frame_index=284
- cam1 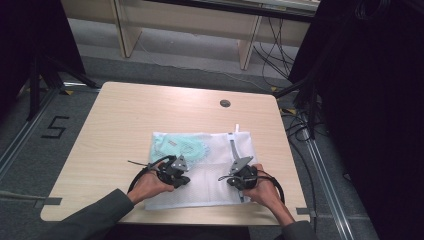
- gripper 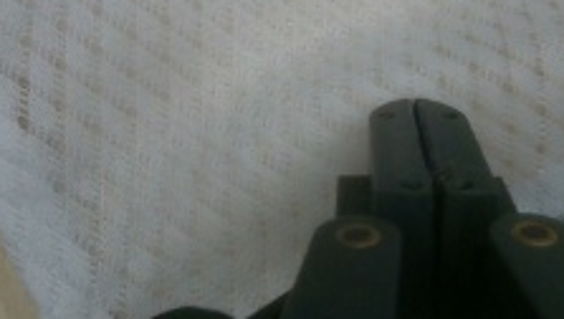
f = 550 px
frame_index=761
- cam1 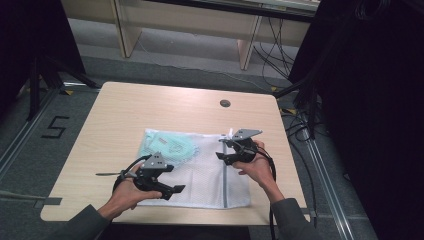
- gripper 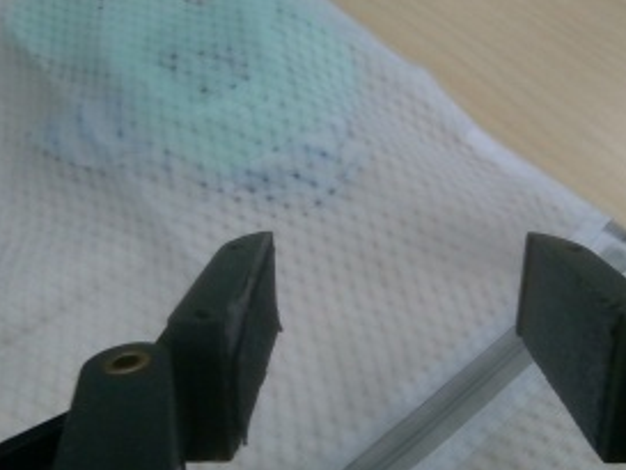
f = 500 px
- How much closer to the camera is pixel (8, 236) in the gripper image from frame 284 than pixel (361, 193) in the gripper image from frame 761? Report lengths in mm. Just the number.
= 107
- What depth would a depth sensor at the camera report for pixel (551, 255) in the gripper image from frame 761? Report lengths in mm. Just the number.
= 88
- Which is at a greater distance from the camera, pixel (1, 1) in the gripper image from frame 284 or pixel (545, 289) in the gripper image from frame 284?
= pixel (1, 1) in the gripper image from frame 284
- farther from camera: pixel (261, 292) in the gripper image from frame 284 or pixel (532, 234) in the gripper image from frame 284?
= pixel (261, 292) in the gripper image from frame 284
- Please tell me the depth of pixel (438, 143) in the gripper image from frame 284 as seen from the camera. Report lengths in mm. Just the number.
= 84
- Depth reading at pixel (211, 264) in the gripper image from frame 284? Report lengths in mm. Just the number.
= 105
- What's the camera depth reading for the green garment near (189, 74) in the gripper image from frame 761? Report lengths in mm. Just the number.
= 238
